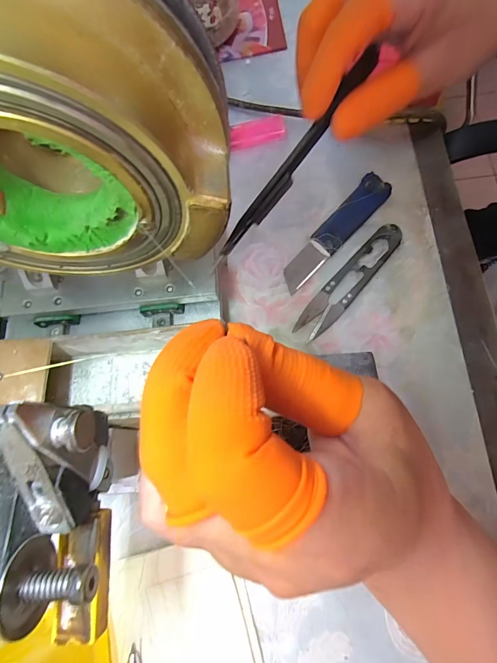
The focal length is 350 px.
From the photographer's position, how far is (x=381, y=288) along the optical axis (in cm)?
24.8

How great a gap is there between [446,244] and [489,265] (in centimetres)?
16.0

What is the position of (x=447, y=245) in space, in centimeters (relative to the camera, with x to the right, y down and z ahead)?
(14.3, -6.2, 25.2)

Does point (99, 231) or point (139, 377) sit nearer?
point (99, 231)

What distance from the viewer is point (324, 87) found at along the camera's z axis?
166 mm

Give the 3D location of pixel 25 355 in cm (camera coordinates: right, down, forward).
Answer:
(-12.1, 1.3, 19.1)

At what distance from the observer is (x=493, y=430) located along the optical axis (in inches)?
8.45

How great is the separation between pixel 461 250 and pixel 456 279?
24mm

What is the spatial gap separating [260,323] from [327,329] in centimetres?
4.6

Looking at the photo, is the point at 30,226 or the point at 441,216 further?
the point at 441,216

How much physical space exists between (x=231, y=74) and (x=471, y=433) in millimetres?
348

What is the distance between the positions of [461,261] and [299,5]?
0.974ft

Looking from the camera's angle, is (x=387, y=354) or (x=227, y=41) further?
(x=227, y=41)

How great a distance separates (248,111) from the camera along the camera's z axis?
0.988 ft

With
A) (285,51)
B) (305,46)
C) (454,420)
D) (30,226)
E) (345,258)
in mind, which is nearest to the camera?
(30,226)

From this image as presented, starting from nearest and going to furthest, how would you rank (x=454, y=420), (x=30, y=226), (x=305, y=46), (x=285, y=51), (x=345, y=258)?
(x=30, y=226) < (x=305, y=46) < (x=454, y=420) < (x=345, y=258) < (x=285, y=51)

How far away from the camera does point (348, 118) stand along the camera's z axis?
0.583ft

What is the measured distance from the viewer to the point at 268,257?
261mm

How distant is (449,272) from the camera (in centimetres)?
24.5

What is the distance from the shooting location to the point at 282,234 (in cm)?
26.7

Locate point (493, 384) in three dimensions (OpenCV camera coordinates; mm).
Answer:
(155, 34, 221)

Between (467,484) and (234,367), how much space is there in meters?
0.20

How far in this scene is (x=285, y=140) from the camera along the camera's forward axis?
29.2 cm
